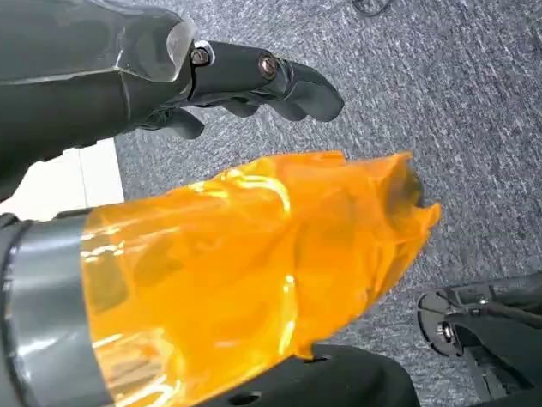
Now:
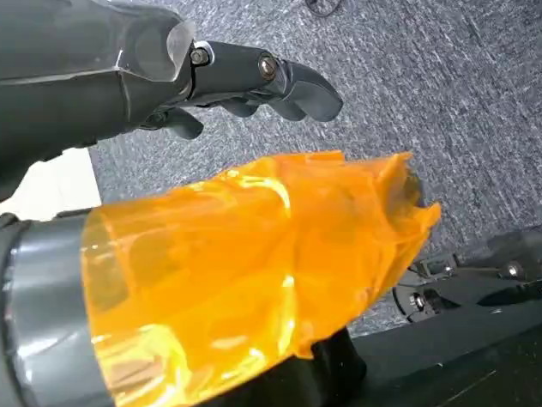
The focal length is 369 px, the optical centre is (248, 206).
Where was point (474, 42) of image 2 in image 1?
[538, 57]
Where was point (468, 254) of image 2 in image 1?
[506, 286]
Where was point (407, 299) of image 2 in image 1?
[434, 327]
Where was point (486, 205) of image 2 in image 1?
[532, 237]
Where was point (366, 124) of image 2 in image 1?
[405, 136]
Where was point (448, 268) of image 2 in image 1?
[483, 301]
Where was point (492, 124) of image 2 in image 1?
out of view
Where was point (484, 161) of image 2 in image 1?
[535, 189]
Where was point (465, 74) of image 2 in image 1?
[523, 92]
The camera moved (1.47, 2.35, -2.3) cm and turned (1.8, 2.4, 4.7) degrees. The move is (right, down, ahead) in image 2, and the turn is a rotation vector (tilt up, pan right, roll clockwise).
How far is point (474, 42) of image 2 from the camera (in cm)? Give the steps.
Same point in image 1: (538, 57)
Lens distortion: small
With the camera's turn undone = (538, 57) rotated by (-1.8, -2.4, -4.7) degrees = (498, 53)
Parallax in x = 498 - 474 = 24 px
Pixels from centre = 498 - 248 = 250 px
Depth = (focal length * move right - pixels from centre * move ahead) / parallax = (369 * 1.47 - 250 * (-2.3)) / 24 = (542.43 - (-575)) / 24 = 1117.43 / 24 = 46.6 cm
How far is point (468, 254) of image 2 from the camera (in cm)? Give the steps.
Same point in image 1: (506, 286)
Lens distortion: small
With the camera's turn undone = (506, 286) rotated by (-1.8, -2.4, -4.7) degrees = (491, 275)
Parallax in x = 491 - 468 = 23 px
Pixels from centre = 491 - 248 = 243 px
Depth = (focal length * move right - pixels from centre * move ahead) / parallax = (369 * 1.47 - 243 * (-2.3)) / 23 = (542.43 - (-558.9)) / 23 = 1101.33 / 23 = 47.9 cm
